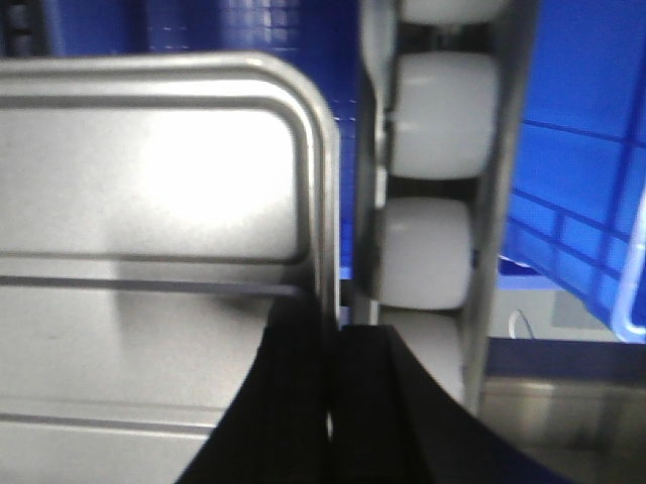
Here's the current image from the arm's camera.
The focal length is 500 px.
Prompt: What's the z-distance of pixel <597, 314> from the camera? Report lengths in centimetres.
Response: Approx. 36.1 centimetres.

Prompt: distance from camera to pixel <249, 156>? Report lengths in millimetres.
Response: Approx. 113 millimetres.

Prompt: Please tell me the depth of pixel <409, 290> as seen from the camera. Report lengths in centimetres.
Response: Approx. 12.7 centimetres.

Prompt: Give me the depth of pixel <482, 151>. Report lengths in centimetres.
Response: Approx. 11.5 centimetres.

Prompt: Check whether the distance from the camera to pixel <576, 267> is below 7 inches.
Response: No.

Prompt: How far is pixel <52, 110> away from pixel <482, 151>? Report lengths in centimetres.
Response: Approx. 9.9 centimetres.

